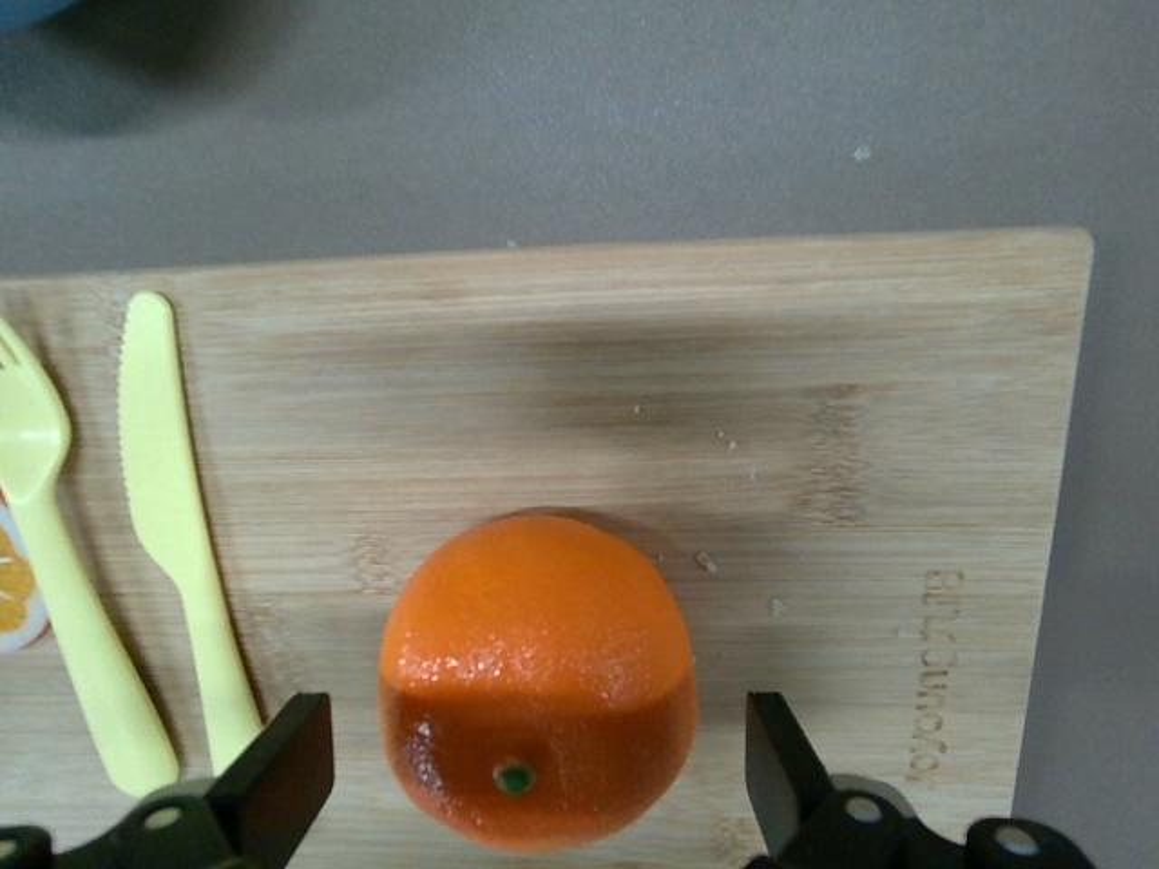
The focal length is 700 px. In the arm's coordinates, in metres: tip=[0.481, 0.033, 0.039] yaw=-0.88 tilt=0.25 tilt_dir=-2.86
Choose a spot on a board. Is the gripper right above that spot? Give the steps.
Board: pixel (819, 424)
Where the gripper would land: (541, 707)
Error right in the image ≈ 0.067 m
Error up in the image ≈ 0.059 m
Image right, in the arm's axes = (cos(yaw), sin(yaw)) = (cos(-0.88), sin(-0.88)) = (0.637, -0.771)
Image up, in the arm's axes = (-sin(yaw), cos(yaw)) = (0.771, 0.637)
Move = error right × image right + error up × image up = 0.067 × (0.637, -0.771) + 0.059 × (0.771, 0.637) = (0.088, -0.014) m
Goal = tip + move = (0.481, 0.033) + (0.088, -0.014) = (0.569, 0.019) m
Distance to move = √(0.088² + (-0.014)²) = 0.089 m
Lined up (within 0.02 m)? 0.089 ≥ 0.02, so no
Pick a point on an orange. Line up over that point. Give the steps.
Orange: pixel (536, 683)
Where the gripper would land: (541, 707)
Error right in the image ≈ 0.002 m
Error up in the image ≈ 0.020 m
Image right, in the arm's axes = (cos(yaw), sin(yaw)) = (cos(-0.88), sin(-0.88)) = (0.637, -0.771)
Image up, in the arm's axes = (-sin(yaw), cos(yaw)) = (0.771, 0.637)
Move = error right × image right + error up × image up = 0.002 × (0.637, -0.771) + 0.020 × (0.771, 0.637) = (0.017, 0.011) m
Goal = tip + move = (0.481, 0.033) + (0.017, 0.011) = (0.498, 0.044) m
Distance to move = √(0.017² + 0.011²) = 0.02025 m
Lined up before the move (within 0.02 m)? 0.02025 ≥ 0.02, so no
